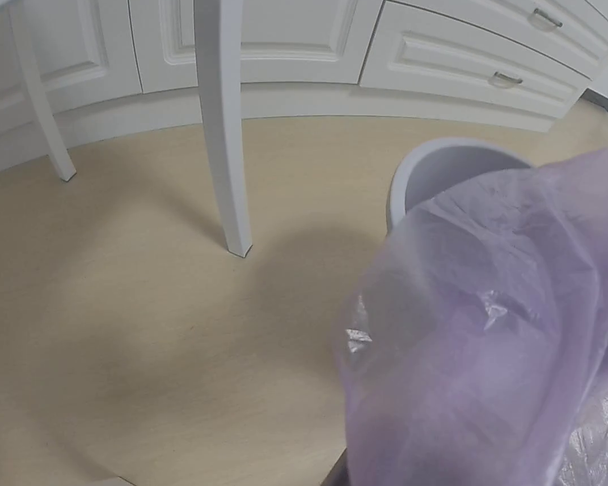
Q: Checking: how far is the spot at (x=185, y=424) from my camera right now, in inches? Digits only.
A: 11.7
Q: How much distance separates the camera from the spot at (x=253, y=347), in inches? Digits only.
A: 13.9
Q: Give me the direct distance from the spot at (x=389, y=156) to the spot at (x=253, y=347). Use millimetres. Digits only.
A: 447
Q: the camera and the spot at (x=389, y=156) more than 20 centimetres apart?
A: Yes
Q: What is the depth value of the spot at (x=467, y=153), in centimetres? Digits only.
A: 23.2
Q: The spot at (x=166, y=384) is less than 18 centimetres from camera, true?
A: No
